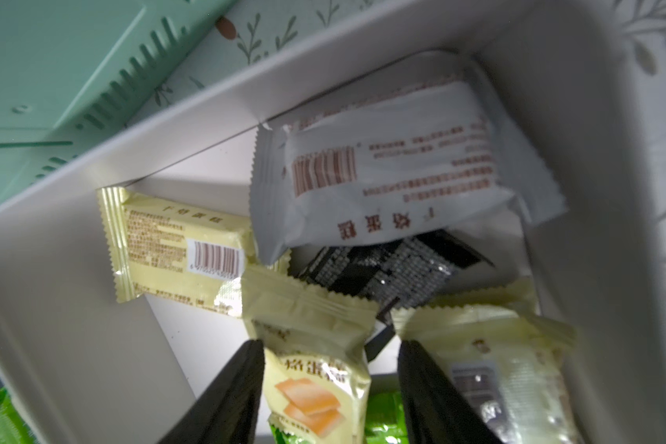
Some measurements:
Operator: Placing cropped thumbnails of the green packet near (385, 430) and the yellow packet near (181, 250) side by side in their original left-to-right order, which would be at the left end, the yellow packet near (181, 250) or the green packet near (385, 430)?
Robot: the yellow packet
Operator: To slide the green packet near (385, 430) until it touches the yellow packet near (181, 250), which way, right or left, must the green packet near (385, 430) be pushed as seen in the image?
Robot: left
